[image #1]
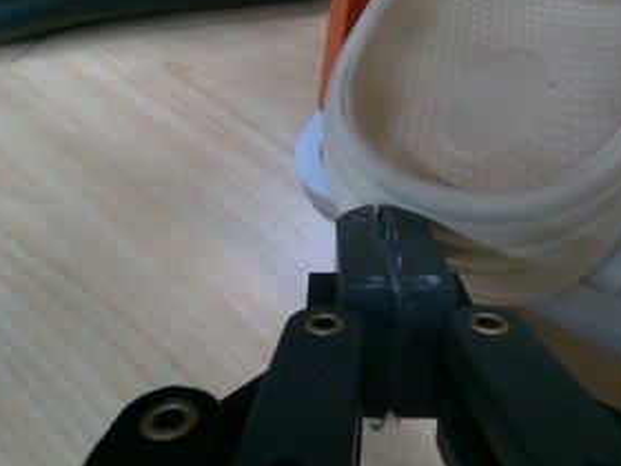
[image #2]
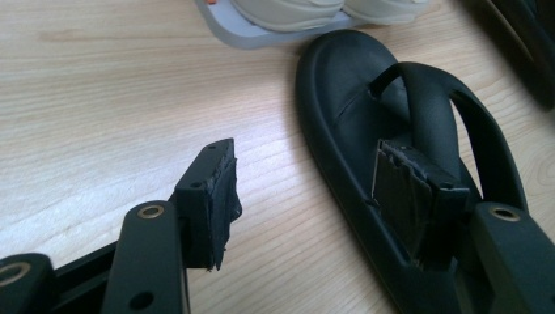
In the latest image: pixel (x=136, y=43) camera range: 6.8 in
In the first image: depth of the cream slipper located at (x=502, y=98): 4.8 in
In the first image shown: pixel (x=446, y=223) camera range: 3.6 in
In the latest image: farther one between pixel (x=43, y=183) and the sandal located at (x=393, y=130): The sandal located at (x=393, y=130)
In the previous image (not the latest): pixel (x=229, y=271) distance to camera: 6.8 in
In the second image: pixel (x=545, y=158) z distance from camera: 12.1 in
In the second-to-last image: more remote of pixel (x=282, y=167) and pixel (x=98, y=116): Pixel (x=98, y=116)
